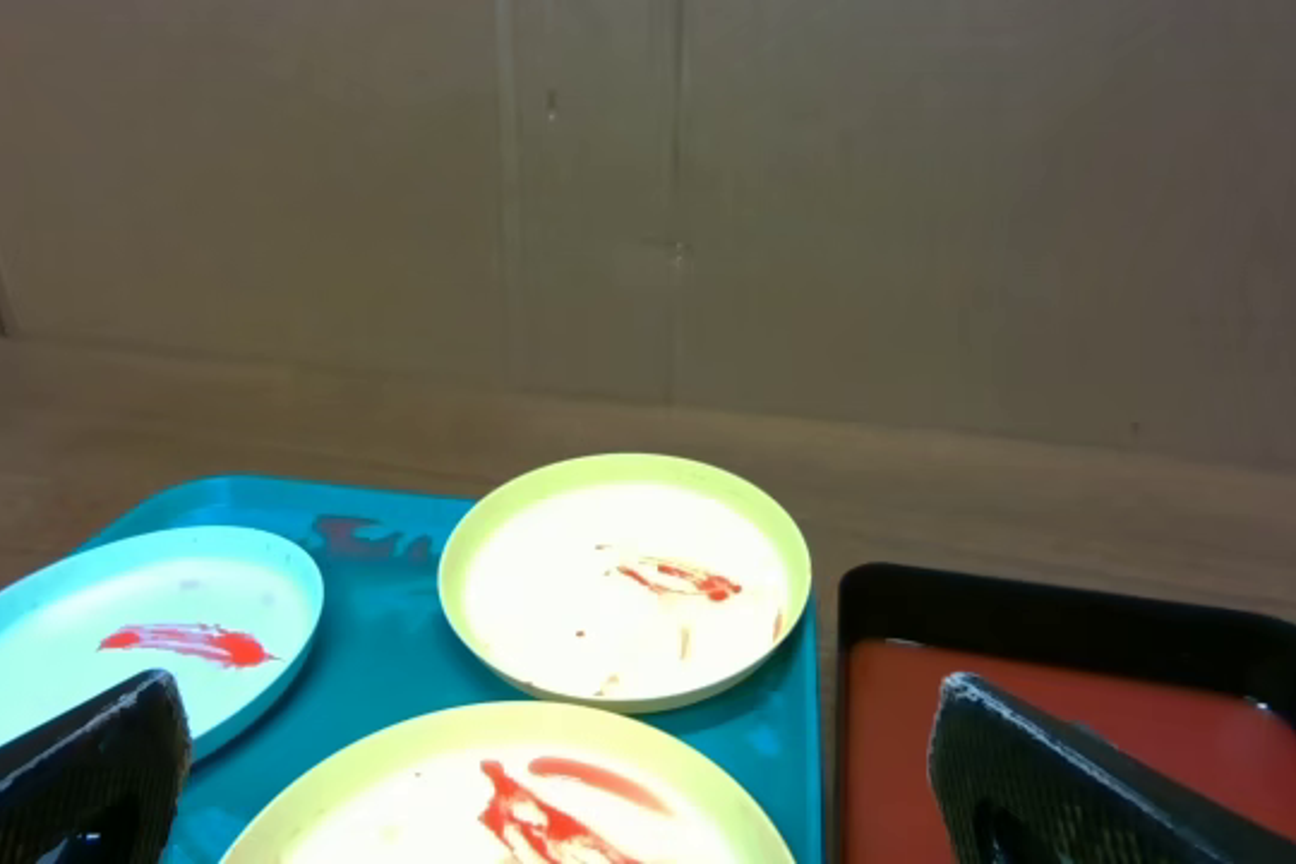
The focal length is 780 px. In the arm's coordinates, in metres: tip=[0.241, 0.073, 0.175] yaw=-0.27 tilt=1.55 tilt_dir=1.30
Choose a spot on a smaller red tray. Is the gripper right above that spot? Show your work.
Smaller red tray: at (1093, 697)
Spot straight below the gripper: below the image
Gap right in the image ≈ 0.222 m
Gap up in the image ≈ 0.180 m
Image right, in the arm's axes = (cos(yaw), sin(yaw)) = (cos(-0.27), sin(-0.27)) = (0.964, -0.267)
Image up, in the arm's axes = (-sin(yaw), cos(yaw)) = (0.267, 0.964)
Move = gap right × image right + gap up × image up = 0.222 × (0.964, -0.267) + 0.180 × (0.267, 0.964) = (0.262, 0.114) m
New position = tip + move = (0.241, 0.073) + (0.262, 0.114) = (0.503, 0.187) m
Length of the move = √(0.262² + 0.114²) = 0.286 m
Lined up (within 0.02 m)? 0.286 ≥ 0.02, so no
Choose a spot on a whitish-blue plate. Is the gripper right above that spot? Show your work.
Whitish-blue plate: at (106, 646)
Spot straight below the gripper: below the image
Gap right in the image ≈ -0.236 m
Gap up in the image ≈ 0.234 m
Image right, in the arm's axes = (cos(yaw), sin(yaw)) = (cos(-0.27), sin(-0.27)) = (0.964, -0.267)
Image up, in the arm's axes = (-sin(yaw), cos(yaw)) = (0.267, 0.964)
Move = gap right × image right + gap up × image up = -0.236 × (0.964, -0.267) + 0.234 × (0.267, 0.964) = (-0.165, 0.289) m
New position = tip + move = (0.241, 0.073) + (-0.165, 0.289) = (0.076, 0.362) m
Length of the move = √((-0.165)² + 0.289²) = 0.333 m
Lined up (within 0.02 m)? 0.333 ≥ 0.02, so no
